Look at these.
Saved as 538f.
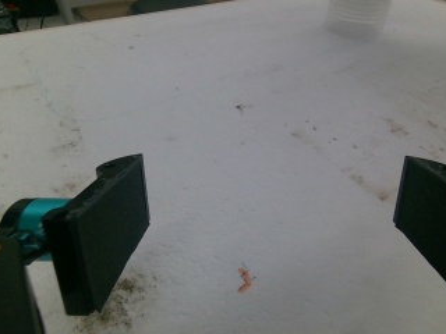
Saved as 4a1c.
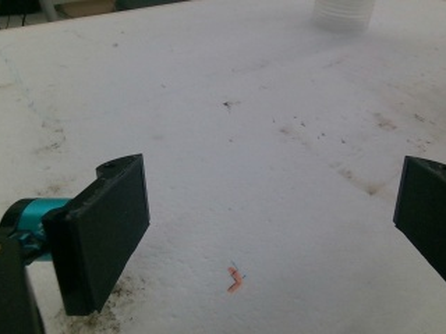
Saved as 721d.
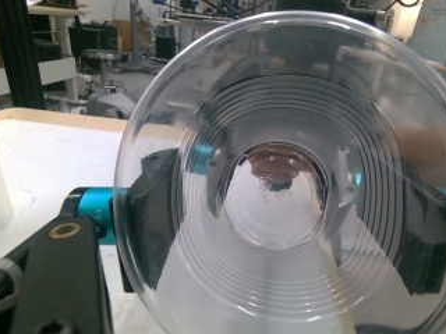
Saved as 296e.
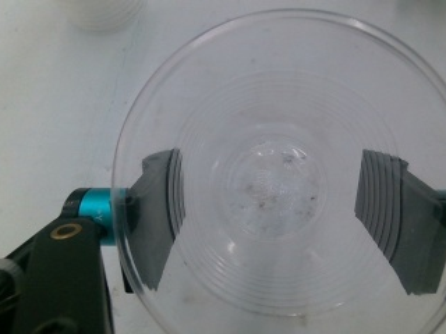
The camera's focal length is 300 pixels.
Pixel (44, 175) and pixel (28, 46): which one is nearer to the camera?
I'd say pixel (44, 175).

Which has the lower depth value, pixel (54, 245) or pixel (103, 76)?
Should be pixel (54, 245).

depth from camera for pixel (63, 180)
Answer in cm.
It's about 22.4 centimeters away.

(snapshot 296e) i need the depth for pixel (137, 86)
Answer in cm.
Pixel (137, 86) sits about 23.9 centimeters away.

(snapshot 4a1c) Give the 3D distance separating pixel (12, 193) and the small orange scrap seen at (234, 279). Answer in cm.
Just about 12.6 centimeters.

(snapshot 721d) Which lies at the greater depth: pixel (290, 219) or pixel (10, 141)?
Pixel (10, 141), I'd say.

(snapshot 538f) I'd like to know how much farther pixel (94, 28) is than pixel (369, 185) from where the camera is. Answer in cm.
Looks like 18.5 centimeters.

